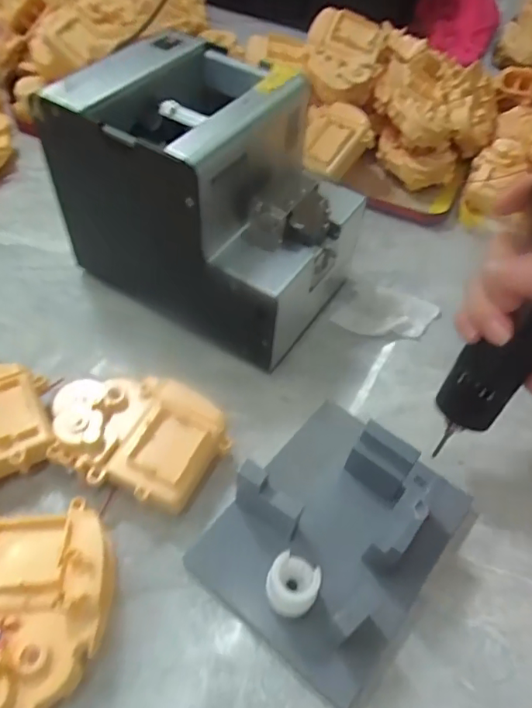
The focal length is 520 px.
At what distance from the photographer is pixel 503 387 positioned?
0.887ft

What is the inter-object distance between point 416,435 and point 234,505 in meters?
0.13

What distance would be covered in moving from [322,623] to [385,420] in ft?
0.46

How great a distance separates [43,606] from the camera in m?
0.25

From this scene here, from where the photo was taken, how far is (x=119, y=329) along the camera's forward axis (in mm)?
393

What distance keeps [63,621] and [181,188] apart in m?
0.23

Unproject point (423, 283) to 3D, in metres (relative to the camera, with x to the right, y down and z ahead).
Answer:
(0.131, -0.058, 0.432)

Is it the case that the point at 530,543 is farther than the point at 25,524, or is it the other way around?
the point at 530,543

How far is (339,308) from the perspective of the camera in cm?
41.0

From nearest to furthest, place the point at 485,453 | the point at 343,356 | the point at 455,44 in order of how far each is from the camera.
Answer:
the point at 485,453 → the point at 343,356 → the point at 455,44

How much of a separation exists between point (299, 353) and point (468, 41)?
23.89 inches

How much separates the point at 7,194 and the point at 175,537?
370 mm

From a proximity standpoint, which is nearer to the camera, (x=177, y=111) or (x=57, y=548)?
(x=57, y=548)

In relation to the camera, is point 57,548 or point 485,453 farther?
point 485,453

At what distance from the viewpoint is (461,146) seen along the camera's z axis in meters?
0.51

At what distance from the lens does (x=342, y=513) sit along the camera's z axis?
300 mm

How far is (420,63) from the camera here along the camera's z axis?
0.51 m

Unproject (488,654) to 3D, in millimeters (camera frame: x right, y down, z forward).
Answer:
(115, 156, 270)

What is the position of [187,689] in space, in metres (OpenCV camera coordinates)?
(-0.039, 0.164, 0.255)

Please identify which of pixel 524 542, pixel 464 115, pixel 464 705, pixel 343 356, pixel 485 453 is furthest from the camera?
pixel 464 115

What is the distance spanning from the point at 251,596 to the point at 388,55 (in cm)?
51.6

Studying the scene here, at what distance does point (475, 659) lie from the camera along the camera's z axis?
0.27 meters

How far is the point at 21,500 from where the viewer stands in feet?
1.01
